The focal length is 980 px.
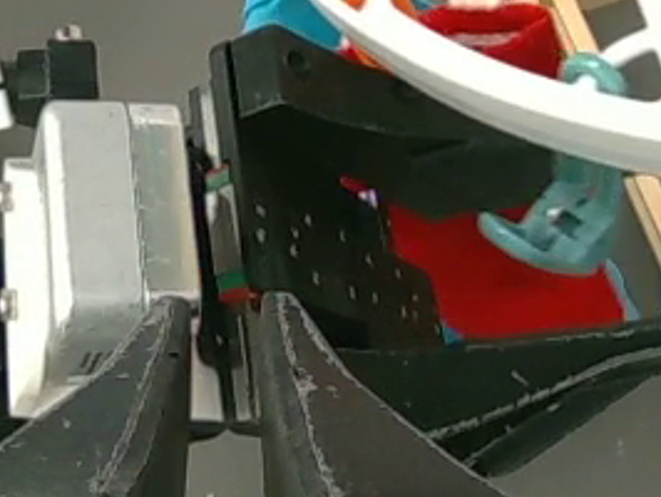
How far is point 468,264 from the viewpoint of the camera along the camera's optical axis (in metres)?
0.339

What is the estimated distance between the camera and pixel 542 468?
0.579 m

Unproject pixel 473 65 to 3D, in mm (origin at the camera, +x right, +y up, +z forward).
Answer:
(28, 37, 195)

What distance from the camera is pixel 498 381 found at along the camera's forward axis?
21.7cm

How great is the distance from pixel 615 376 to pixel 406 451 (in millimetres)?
157

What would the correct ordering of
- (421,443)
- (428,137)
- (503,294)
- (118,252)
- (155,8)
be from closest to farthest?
1. (421,443)
2. (118,252)
3. (428,137)
4. (503,294)
5. (155,8)

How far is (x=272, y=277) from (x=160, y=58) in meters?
0.607

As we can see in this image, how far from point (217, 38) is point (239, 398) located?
606mm

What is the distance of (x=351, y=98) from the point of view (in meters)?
0.223

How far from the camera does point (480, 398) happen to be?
21.4cm

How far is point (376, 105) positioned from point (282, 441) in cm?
13.9

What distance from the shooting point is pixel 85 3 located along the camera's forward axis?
82.2cm

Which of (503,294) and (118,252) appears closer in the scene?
(118,252)

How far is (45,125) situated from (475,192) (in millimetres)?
129

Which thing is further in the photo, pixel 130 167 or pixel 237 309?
pixel 237 309

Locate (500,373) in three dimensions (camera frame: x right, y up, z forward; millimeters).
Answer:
(37, -27, 218)

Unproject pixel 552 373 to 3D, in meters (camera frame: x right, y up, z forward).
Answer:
(0.049, -0.027, 0.223)

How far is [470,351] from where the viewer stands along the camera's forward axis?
21.6 centimetres

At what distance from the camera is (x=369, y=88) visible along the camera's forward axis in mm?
228

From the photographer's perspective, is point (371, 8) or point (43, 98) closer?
point (43, 98)

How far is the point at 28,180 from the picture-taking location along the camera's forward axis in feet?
0.524

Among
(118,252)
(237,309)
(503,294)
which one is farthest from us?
(503,294)

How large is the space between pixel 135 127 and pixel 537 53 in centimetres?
18.8
